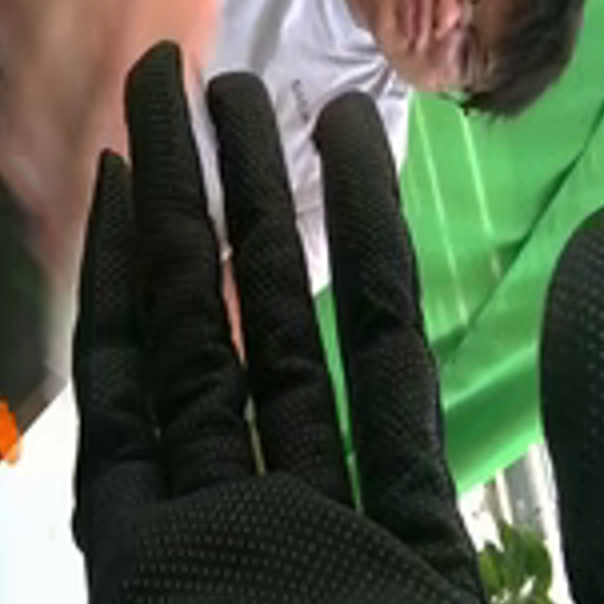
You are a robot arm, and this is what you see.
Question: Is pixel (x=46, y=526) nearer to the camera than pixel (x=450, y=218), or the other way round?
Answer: pixel (x=46, y=526)

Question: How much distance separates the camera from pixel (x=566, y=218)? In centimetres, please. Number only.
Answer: 153

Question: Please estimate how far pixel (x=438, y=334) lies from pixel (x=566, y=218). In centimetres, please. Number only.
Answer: 46

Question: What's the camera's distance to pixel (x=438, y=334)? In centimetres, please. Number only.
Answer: 159

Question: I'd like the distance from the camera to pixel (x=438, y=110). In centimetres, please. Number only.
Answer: 154

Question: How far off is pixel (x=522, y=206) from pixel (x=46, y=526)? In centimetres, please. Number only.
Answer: 160

